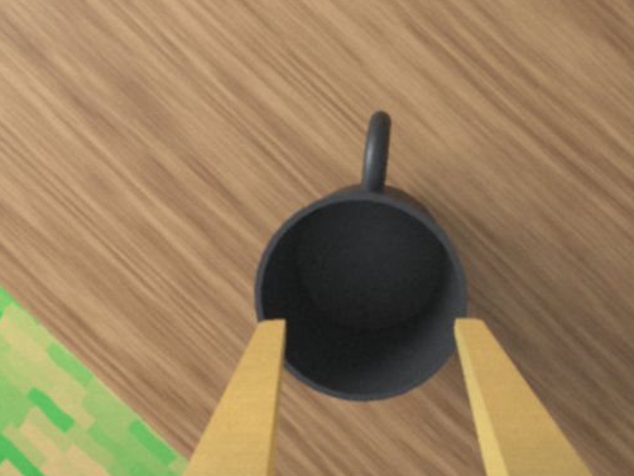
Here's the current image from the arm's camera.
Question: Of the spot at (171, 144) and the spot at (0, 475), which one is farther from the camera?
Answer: the spot at (0, 475)

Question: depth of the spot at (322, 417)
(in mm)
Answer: ~327 millimetres

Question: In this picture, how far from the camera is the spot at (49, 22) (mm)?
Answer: ~316 millimetres

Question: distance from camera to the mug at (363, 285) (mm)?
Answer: ~307 millimetres

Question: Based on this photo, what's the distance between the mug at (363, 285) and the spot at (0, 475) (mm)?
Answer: ~1139 millimetres

